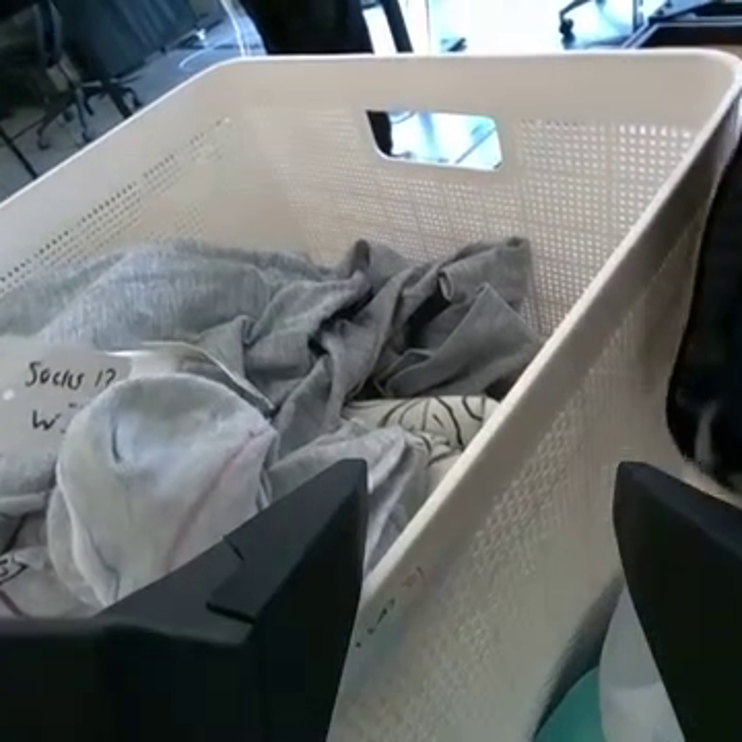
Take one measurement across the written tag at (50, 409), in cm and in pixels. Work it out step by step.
Actual size: about 3.3 cm
Edge pixels: (44, 447), (60, 347)
Apparent size = sqrt((60 - 44)^2 + (447 - 347)^2) = 101 px
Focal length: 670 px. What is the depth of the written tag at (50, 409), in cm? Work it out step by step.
Distance from the camera = focal length * actual size / apparent size = 670 * 3.3 / 101 = 21.9 cm
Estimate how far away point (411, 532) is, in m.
0.124
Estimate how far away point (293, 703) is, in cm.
7.1
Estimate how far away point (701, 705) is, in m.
0.077
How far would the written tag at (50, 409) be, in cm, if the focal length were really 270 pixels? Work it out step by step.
Distance from the camera = focal length * actual size / apparent size = 270 * 3.3 / 101 = 8.8 cm
